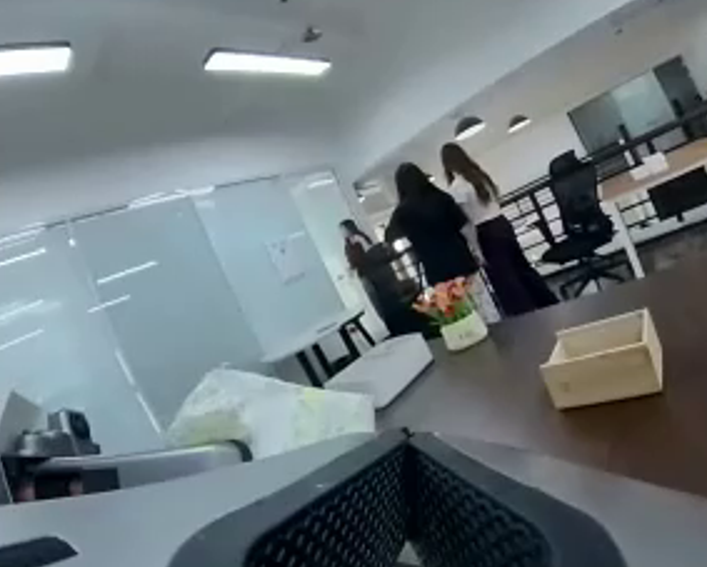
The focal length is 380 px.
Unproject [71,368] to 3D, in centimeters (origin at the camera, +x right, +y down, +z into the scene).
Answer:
(-193.1, 60.5, 232.6)

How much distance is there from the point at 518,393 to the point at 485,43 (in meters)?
3.669

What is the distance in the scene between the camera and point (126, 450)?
95.64 inches

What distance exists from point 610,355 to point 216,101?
4.088m

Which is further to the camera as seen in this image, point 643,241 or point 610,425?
point 643,241

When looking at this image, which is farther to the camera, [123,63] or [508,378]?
[123,63]

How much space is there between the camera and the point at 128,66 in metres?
2.720

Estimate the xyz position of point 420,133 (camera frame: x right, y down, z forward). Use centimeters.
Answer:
(73.5, -168.1, 396.8)

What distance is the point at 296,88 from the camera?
4.092 meters

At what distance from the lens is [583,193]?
255.5cm

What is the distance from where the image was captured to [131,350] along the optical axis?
2.619 m

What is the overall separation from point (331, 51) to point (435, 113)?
1.396m

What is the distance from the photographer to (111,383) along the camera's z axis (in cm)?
247.9

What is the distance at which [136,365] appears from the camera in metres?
2.617

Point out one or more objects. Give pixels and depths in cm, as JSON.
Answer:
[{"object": "box", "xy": [605, 355], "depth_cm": 43.0}]

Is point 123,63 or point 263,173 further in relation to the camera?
point 263,173

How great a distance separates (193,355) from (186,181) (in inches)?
60.37

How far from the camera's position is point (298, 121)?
170.69 inches
